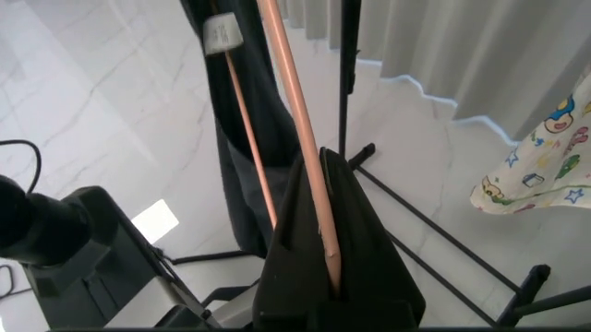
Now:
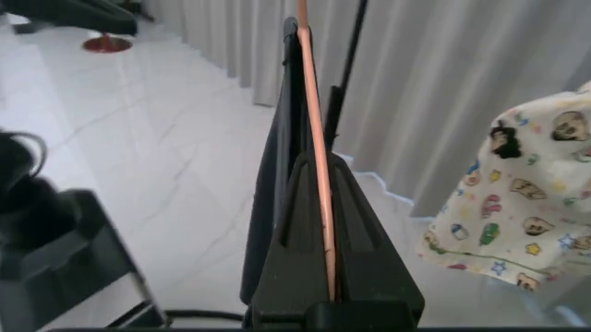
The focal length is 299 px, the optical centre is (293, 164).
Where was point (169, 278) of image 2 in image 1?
[216, 223]
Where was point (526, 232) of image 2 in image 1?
out of view
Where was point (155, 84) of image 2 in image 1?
[155, 18]
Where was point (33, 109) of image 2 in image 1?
[47, 74]
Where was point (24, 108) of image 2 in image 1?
[38, 75]
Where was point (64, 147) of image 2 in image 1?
[87, 109]
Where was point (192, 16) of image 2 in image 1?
out of view
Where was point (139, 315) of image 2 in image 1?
[176, 317]
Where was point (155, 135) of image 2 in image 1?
[169, 78]
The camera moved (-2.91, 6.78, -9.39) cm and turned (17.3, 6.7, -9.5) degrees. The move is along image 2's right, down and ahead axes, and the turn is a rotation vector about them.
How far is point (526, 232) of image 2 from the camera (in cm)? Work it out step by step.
In image 1: out of view, so can't triangulate
Estimated depth ≈ 53.3 cm
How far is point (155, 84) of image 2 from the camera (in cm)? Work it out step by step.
In image 1: (155, 18)
Lens distortion: small
Corrected for the turn = (155, 18) rotated by (-17.3, -6.7, 9.5) degrees = (146, 91)
Disparity in x = 146 - 155 = -9 px, too small to triangulate
Estimated depth ≈ 227.7 cm
